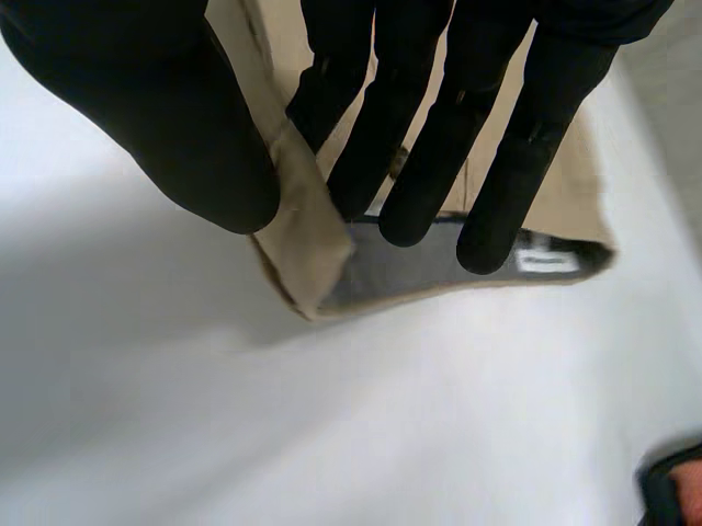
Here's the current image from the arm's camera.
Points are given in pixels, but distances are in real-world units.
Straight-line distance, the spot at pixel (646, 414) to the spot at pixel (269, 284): 36.7 centimetres.
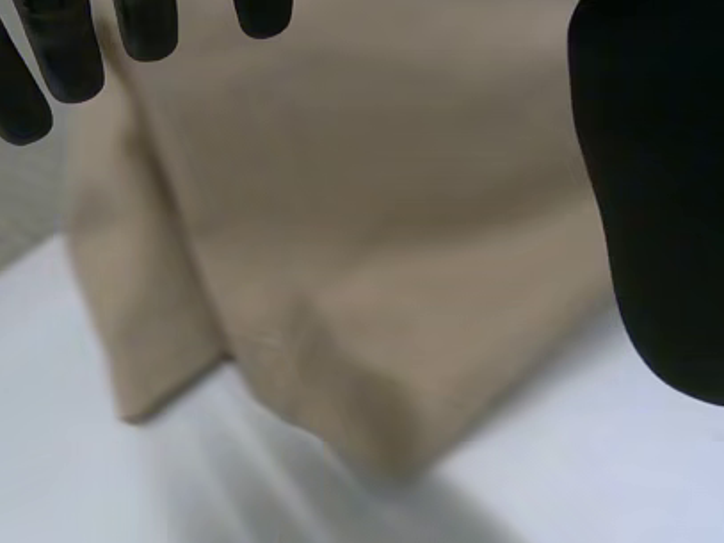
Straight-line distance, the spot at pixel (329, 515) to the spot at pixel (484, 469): 6.2 centimetres.
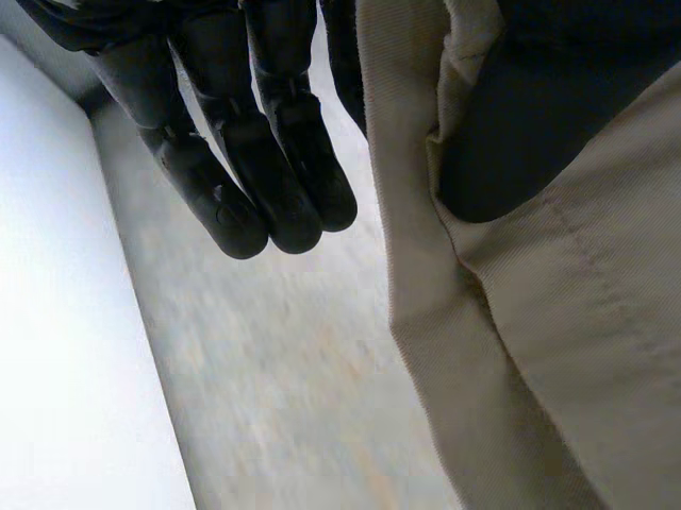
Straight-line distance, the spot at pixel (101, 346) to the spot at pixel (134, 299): 17.9 centimetres.
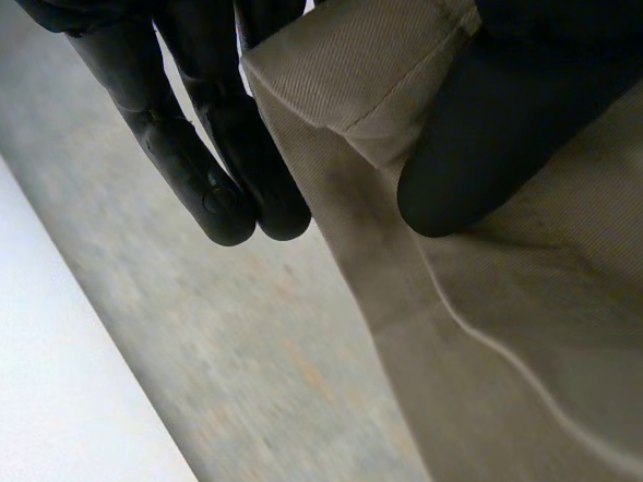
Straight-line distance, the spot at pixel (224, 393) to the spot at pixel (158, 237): 29.1 centimetres.
